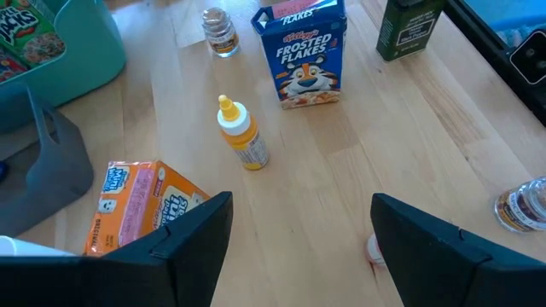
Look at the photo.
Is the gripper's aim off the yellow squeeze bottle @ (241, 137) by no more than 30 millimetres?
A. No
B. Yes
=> A. No
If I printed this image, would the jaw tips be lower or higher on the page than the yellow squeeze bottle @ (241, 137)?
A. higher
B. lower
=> B. lower
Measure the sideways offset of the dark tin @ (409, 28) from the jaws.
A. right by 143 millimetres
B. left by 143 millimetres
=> A. right by 143 millimetres
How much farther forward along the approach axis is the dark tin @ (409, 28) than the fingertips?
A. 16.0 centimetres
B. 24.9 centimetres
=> B. 24.9 centimetres
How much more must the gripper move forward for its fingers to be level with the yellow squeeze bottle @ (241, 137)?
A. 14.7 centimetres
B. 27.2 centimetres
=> A. 14.7 centimetres
